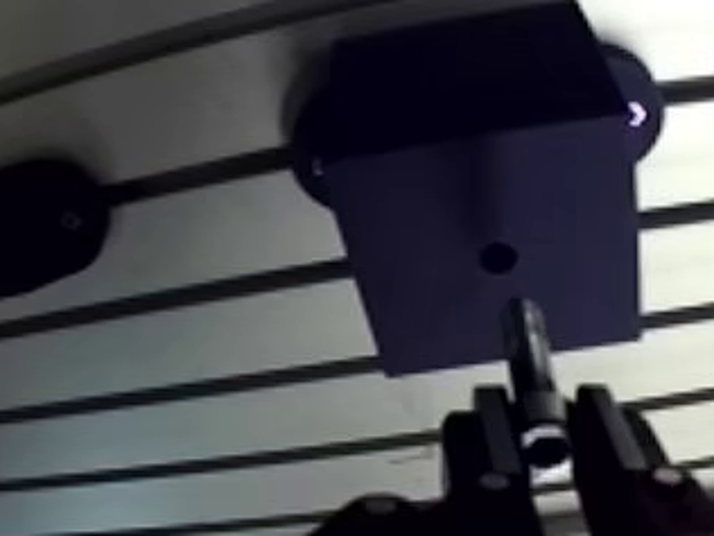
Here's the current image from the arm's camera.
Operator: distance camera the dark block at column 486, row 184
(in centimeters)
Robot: 20.5 centimeters.
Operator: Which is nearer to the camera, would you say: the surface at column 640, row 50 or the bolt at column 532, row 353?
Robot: The bolt at column 532, row 353.
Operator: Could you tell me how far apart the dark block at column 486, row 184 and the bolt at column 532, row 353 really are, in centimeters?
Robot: 4.4 centimeters.
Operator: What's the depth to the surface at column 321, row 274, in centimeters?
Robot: 32.0 centimeters.
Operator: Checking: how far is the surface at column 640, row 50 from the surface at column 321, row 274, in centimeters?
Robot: 13.9 centimeters.
